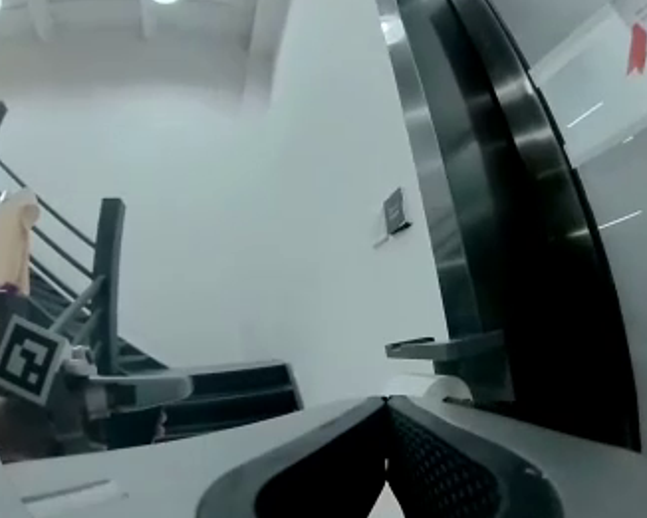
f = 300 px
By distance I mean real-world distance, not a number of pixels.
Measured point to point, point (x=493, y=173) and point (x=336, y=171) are 71.6 centimetres apart.
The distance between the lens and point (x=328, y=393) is 128.6 centimetres.
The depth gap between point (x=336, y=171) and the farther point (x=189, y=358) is 205.4 centimetres.
